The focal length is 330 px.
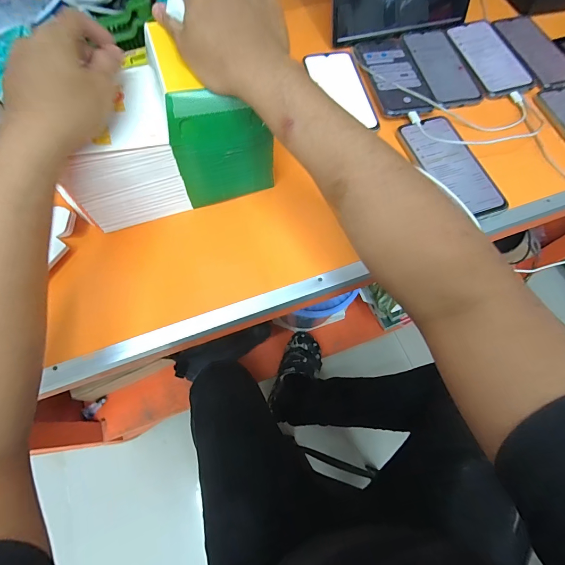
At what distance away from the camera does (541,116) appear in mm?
477

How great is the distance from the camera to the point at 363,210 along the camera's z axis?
247 millimetres

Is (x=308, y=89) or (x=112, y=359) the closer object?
(x=308, y=89)

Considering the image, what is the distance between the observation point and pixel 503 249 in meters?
0.98

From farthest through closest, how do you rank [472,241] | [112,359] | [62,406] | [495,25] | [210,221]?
1. [62,406]
2. [495,25]
3. [210,221]
4. [112,359]
5. [472,241]

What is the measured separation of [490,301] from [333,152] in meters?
0.15

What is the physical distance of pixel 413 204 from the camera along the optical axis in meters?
0.23

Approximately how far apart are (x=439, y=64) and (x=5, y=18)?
0.64 metres

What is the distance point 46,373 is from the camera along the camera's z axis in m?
0.33

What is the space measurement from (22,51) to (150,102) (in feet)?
0.34

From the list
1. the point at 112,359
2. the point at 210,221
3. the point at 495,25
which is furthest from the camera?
the point at 495,25

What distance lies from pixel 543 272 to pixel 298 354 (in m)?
1.12

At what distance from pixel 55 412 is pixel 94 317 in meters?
0.69

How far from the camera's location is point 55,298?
1.174ft

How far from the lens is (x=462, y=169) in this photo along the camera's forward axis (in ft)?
1.41

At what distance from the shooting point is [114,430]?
913mm

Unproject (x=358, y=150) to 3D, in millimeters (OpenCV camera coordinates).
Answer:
(57, -98, 246)

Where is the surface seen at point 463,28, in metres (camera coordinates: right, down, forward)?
(0.308, -0.433, 0.560)

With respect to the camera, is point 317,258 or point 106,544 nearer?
point 317,258

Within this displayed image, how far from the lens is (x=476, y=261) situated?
231 millimetres

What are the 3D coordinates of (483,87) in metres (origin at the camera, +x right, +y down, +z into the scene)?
(0.309, -0.300, 0.507)

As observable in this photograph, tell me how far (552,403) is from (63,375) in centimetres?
41.5
